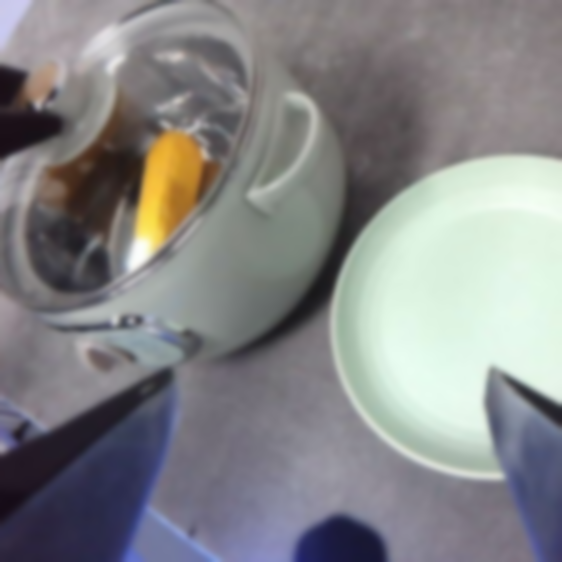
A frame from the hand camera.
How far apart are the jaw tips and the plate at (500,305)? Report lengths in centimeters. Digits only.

22.5

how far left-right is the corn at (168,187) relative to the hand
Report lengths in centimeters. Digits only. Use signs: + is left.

12.4

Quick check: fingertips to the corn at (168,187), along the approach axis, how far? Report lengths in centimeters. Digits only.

28.4

